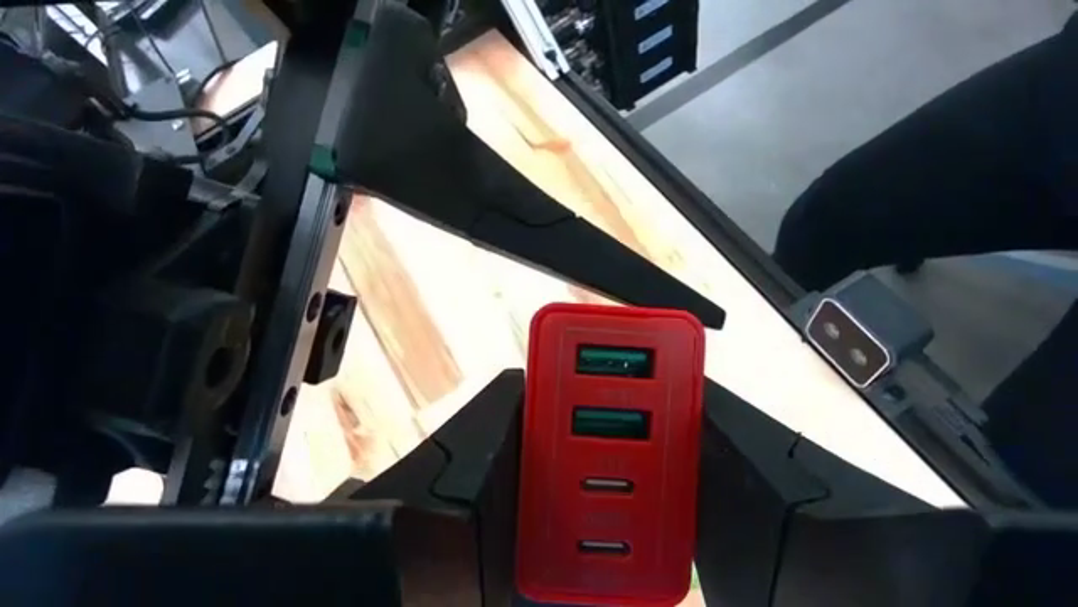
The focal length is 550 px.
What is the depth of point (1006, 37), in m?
1.414
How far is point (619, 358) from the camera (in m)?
0.085
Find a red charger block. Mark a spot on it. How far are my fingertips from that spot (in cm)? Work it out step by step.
Where the fingertips would meet: pixel (593, 403), depth: about 11.0 cm
Red charger block: pixel (615, 442), depth: about 8.4 cm
Forward = object depth - fingertip depth = 8.4 - 11.0 = -2.6 cm
Right of the fingertips: about 0.1 cm
Down from the fingertips: about 0.2 cm
Total distance = sqrt(forward^2 + right^2 + down^2) = sqrt((-2.6)^2 + 0.1^2 + 0.2^2) = 2.6 cm
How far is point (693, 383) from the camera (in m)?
0.084
